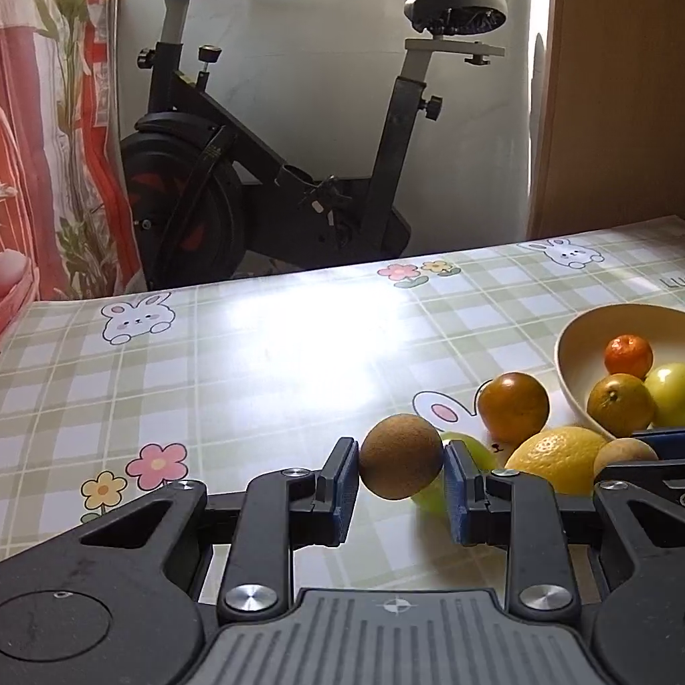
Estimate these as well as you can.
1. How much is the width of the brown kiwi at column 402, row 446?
The true width of the brown kiwi at column 402, row 446 is 0.026 metres.
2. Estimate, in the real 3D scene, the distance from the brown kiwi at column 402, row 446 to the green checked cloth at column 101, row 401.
The Euclidean distance from the brown kiwi at column 402, row 446 to the green checked cloth at column 101, row 401 measures 0.279 metres.
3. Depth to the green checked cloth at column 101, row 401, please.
The distance from the camera to the green checked cloth at column 101, row 401 is 0.316 metres.
